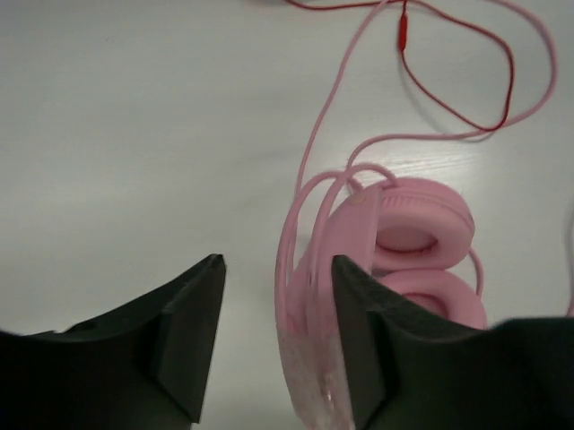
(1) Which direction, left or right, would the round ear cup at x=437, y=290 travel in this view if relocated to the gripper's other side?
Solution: left
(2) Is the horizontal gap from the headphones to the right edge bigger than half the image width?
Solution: no
